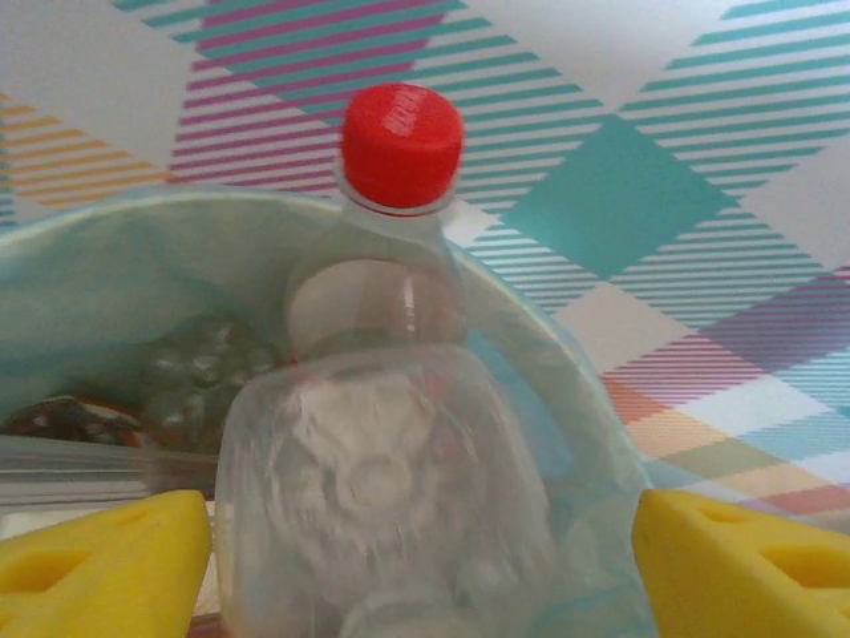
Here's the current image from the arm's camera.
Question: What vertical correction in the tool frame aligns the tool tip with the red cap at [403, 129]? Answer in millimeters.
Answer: 58 mm up.

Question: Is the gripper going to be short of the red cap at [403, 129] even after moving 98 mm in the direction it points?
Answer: No.

